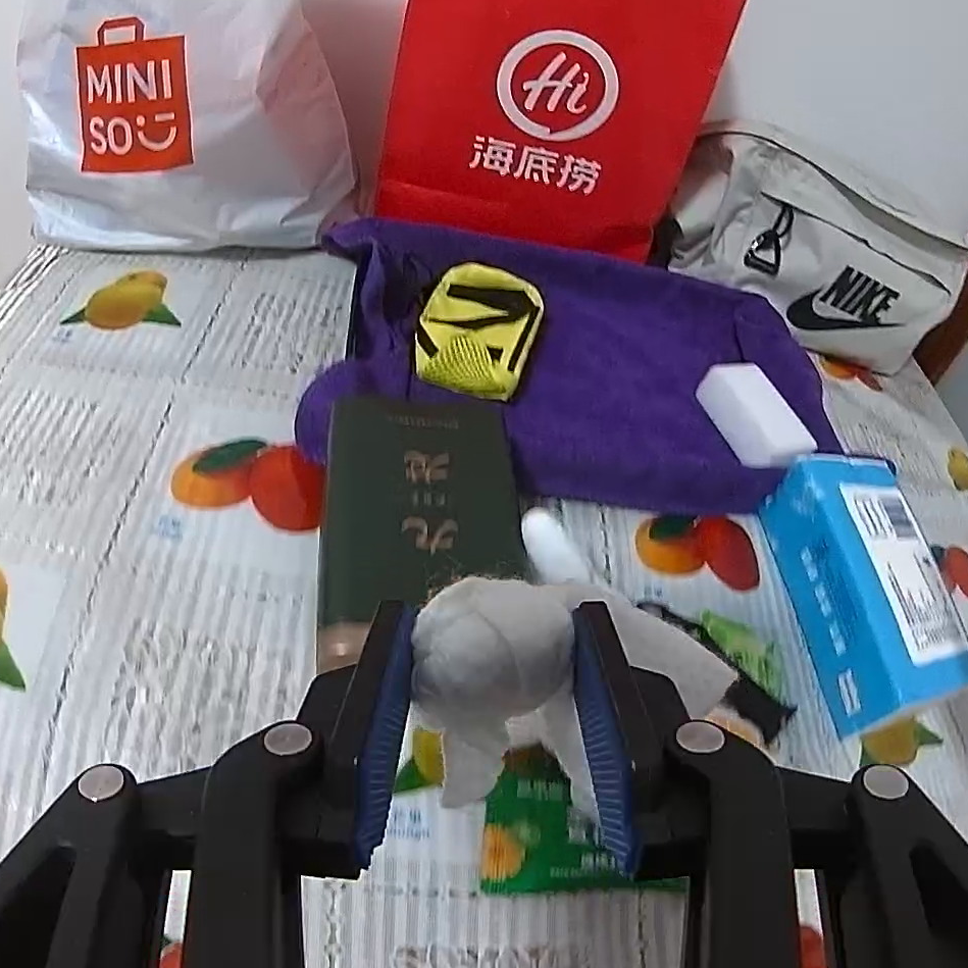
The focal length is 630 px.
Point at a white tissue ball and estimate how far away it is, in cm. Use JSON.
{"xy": [492, 647], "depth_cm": 10.9}
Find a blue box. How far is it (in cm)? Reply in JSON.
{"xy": [883, 633], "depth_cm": 26.3}
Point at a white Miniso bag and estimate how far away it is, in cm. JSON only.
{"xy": [174, 81], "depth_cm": 28.2}
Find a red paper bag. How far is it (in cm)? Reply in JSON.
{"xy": [560, 58], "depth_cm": 36.7}
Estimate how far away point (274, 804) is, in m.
0.063
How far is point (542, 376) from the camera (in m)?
0.402
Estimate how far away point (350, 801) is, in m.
0.068
